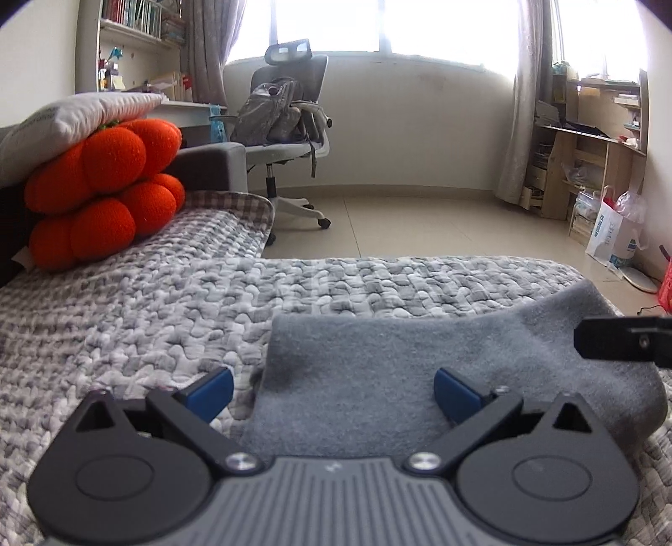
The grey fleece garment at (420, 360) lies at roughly 16.4cm from the camera.
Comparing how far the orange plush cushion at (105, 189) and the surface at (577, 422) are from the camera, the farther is the orange plush cushion at (105, 189).
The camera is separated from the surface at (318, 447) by 11.5cm.
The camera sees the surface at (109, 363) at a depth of 20.6cm.
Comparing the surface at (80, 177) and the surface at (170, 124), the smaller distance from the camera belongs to the surface at (80, 177).
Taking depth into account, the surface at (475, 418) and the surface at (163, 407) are 8.8cm apart.
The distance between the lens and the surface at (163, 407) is 7.8cm.
